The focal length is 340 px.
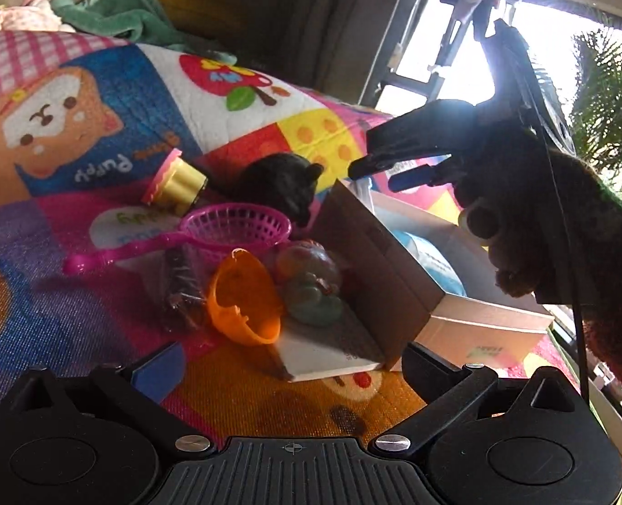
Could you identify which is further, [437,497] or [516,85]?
[516,85]

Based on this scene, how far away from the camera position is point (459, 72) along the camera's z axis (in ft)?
7.794

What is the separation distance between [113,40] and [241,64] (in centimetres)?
54.6

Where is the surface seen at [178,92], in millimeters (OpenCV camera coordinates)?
(-148, -184, 337)

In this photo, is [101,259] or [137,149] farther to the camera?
[137,149]

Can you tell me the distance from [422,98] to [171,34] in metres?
2.468

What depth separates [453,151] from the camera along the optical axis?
0.657ft

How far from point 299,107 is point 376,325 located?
29.6cm

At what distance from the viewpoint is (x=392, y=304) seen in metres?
0.232

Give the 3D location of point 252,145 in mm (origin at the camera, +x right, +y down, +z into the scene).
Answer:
(-65, -122, 370)

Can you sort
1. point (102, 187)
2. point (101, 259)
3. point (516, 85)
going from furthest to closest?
point (102, 187), point (101, 259), point (516, 85)

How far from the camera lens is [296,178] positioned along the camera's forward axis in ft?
1.019

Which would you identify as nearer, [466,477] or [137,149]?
[466,477]

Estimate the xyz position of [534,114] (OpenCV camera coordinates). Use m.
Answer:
(0.122, -0.075, 0.145)

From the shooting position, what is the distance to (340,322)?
0.781 feet

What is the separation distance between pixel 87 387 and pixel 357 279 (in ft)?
0.722

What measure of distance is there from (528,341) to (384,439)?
0.295m

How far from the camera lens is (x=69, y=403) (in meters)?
0.062

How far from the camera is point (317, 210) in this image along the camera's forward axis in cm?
39.8

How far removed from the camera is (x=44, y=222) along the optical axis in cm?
19.2

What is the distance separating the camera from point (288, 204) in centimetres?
29.3

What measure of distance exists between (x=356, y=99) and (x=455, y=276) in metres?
0.574

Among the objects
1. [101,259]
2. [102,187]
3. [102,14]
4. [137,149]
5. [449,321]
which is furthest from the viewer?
[102,14]
